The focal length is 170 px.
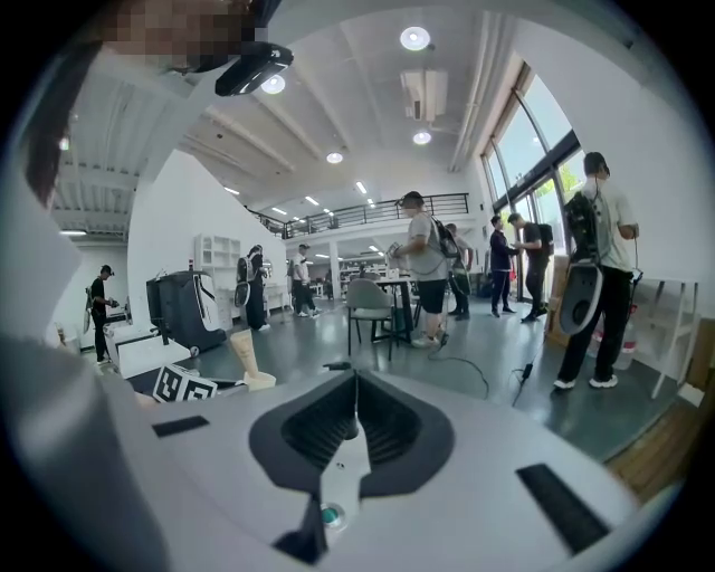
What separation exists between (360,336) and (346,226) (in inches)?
222.23

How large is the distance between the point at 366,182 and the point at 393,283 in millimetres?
6256

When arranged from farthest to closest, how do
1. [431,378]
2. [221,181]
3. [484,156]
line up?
1. [221,181]
2. [484,156]
3. [431,378]

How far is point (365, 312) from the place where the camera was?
6.064ft

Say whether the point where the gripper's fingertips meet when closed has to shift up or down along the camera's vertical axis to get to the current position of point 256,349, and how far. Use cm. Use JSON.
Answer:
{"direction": "down", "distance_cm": 81.7}

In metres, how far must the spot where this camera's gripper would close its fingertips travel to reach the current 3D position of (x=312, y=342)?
2.365

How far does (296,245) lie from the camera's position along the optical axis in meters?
7.176

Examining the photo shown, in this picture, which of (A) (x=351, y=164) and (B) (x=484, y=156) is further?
(A) (x=351, y=164)

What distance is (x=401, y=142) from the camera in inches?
211.61

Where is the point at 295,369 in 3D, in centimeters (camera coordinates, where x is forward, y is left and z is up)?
(152.5, 63.9, -84.4)

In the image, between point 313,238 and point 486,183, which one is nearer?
point 486,183

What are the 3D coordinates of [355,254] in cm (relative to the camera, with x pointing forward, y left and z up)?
(784.1, 14.8, 148.9)

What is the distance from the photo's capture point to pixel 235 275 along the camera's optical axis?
10.694 feet

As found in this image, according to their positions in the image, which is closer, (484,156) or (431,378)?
(431,378)

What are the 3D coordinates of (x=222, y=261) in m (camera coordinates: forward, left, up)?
(2.975, 2.896, 0.502)

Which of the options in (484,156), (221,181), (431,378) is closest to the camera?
(431,378)

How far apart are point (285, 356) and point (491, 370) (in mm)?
2131

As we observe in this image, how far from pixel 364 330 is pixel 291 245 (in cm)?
613.2

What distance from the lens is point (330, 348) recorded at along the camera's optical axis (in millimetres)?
2054

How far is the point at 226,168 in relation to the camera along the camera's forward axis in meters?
4.927

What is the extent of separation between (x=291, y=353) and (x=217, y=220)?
10.788ft

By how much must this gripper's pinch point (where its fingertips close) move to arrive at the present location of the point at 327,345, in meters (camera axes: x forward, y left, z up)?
(2.016, 0.404, -0.745)

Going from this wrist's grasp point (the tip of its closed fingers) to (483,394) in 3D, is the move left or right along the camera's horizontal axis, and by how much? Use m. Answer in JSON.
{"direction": "right", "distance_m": 0.881}

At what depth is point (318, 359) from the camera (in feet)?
5.729

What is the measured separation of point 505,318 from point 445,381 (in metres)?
2.200

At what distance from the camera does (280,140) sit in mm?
4953

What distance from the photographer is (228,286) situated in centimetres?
307.9
